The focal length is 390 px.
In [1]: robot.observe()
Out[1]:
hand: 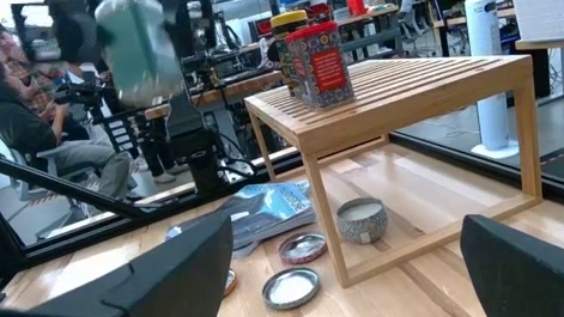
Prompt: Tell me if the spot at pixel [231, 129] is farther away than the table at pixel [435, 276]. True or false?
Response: True.

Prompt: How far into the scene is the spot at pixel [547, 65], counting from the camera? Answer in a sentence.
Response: Measured from the camera, the spot at pixel [547, 65] is 3203mm away.

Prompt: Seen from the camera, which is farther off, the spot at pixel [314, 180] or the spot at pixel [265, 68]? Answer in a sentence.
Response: Of the spot at pixel [314, 180] and the spot at pixel [265, 68], the one sitting further away is the spot at pixel [265, 68].

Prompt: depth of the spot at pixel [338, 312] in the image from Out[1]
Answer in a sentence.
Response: The camera sees the spot at pixel [338, 312] in the image from Out[1] at a depth of 353mm.

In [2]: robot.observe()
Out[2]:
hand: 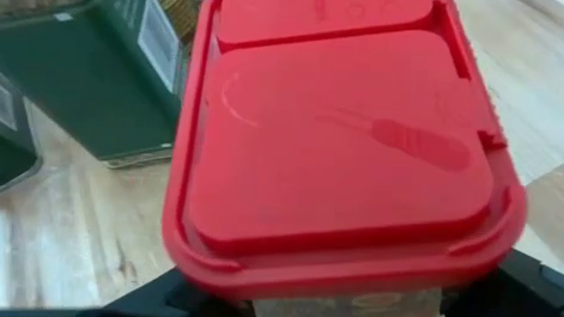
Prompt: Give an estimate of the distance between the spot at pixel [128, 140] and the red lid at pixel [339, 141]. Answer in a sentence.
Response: The distance from the spot at pixel [128, 140] to the red lid at pixel [339, 141] is 111mm.

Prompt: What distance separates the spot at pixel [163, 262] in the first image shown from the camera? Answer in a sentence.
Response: The spot at pixel [163, 262] in the first image shown is at a depth of 74mm.

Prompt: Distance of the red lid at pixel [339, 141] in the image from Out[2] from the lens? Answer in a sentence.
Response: Along the camera's viewing axis, the red lid at pixel [339, 141] in the image from Out[2] is 57mm out.

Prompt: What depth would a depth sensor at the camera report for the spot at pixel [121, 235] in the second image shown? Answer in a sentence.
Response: The distance from the camera to the spot at pixel [121, 235] in the second image shown comes out to 150mm.

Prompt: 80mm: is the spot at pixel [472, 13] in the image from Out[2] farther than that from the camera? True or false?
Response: True.

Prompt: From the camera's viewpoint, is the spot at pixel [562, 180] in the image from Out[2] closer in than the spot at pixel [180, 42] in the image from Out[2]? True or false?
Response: True.

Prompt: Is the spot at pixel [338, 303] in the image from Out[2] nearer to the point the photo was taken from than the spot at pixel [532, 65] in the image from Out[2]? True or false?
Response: True.

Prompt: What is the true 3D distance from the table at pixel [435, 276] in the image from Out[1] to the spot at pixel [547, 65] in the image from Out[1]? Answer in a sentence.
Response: Taking depth into account, the table at pixel [435, 276] in the image from Out[1] and the spot at pixel [547, 65] in the image from Out[1] are 3702mm apart.

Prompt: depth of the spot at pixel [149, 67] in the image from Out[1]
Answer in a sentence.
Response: In camera coordinates, the spot at pixel [149, 67] in the image from Out[1] has a depth of 320mm.

